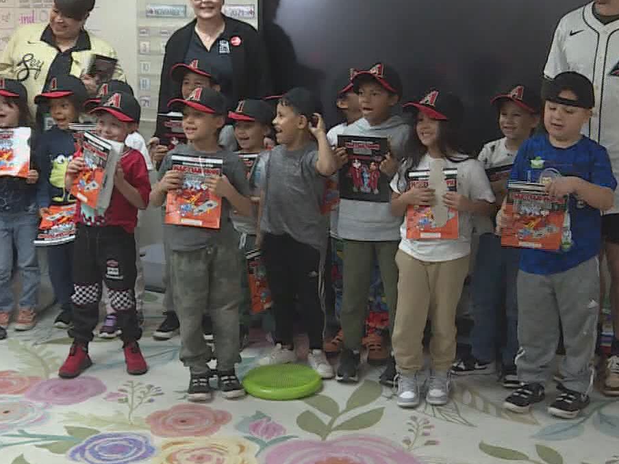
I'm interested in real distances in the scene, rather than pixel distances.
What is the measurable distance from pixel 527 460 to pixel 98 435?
59.5 inches

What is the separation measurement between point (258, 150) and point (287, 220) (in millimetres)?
340

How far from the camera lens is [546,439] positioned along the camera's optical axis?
3.37 m

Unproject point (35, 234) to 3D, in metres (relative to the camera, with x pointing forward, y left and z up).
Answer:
(4.60, 1.28, -0.01)

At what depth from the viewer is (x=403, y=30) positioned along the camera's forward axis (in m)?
4.32

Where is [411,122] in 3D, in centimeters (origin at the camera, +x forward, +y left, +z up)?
(376, -41, 44)

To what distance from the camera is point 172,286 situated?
4.36m

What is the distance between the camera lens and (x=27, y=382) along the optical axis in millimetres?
4006

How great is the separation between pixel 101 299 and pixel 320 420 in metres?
1.36

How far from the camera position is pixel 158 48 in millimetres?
5376

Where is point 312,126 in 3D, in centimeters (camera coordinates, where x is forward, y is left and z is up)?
(383, -1, 42)

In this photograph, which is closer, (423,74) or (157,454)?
(157,454)

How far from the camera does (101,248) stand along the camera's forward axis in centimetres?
392

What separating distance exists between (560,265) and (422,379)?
782 mm

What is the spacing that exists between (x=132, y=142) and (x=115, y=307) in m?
0.69

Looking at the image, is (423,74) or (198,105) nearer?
(198,105)

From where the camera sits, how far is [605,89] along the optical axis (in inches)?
145

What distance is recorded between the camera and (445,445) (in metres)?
3.34

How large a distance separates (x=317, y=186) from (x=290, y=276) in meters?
0.40

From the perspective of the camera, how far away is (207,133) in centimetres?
364

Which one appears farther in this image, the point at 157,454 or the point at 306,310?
the point at 306,310
